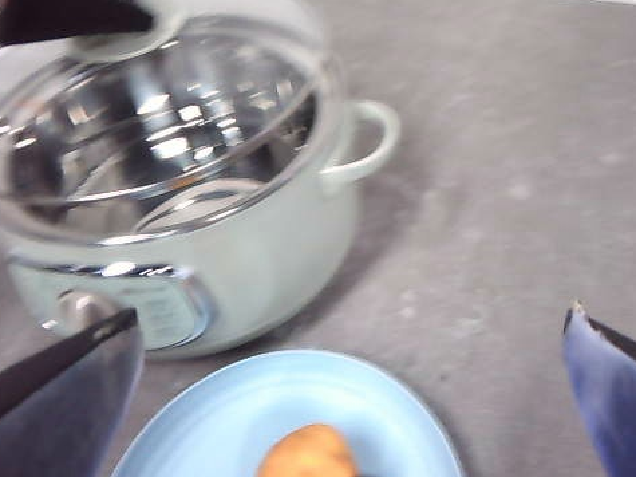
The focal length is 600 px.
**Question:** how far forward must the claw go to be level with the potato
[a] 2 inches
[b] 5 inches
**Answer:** [b] 5 inches

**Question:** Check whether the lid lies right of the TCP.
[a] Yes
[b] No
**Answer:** [b] No

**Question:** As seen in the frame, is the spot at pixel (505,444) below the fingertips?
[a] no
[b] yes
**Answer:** [b] yes

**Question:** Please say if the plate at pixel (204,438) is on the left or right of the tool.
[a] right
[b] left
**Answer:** [b] left

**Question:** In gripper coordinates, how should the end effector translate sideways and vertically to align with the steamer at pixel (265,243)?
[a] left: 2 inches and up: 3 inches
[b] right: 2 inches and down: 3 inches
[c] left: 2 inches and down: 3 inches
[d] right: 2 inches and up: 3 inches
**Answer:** [c] left: 2 inches and down: 3 inches

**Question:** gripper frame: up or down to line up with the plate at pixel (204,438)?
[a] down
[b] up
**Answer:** [a] down

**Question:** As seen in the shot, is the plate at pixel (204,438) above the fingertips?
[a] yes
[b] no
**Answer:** [b] no

